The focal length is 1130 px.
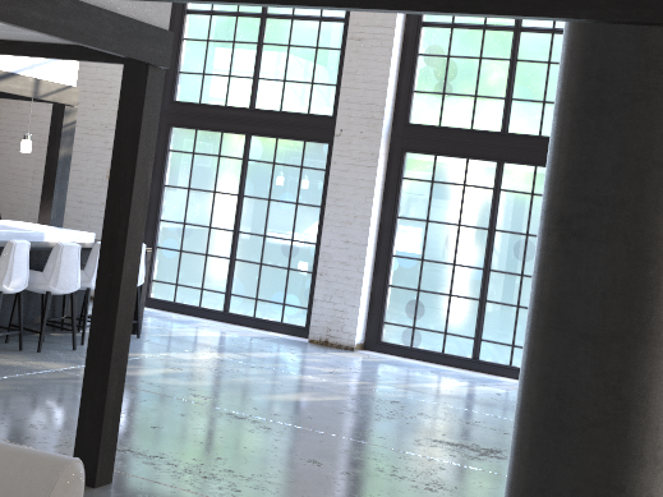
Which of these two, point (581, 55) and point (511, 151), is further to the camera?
point (511, 151)

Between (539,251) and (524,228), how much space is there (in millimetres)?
8054

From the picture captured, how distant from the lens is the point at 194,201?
13437mm

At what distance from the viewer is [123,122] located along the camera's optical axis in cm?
579

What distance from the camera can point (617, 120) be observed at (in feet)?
12.1

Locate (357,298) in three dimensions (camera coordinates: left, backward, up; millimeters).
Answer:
(-270, -12252, -530)

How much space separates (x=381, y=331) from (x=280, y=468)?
5.71m

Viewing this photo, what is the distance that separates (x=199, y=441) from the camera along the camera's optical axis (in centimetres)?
719

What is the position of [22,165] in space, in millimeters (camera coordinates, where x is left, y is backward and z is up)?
(3902, -14080, 1045)

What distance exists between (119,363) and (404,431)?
3.09 m

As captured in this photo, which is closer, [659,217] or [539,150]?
[659,217]

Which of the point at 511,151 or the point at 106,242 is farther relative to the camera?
the point at 511,151

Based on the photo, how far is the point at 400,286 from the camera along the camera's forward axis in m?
12.4

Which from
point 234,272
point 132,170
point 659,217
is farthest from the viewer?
point 234,272

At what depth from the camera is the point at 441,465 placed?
7467 millimetres

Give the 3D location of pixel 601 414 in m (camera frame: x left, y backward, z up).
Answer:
(-0.86, -3.71, -0.53)

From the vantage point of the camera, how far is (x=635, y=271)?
12.1 ft

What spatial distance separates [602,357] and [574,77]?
92 centimetres

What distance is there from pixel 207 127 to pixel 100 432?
7.85 meters

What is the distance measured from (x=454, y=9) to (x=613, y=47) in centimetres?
80

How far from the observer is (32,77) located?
35.1 feet

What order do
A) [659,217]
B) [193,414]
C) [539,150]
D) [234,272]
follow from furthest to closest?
[234,272]
[539,150]
[193,414]
[659,217]

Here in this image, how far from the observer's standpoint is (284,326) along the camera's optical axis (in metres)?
12.9
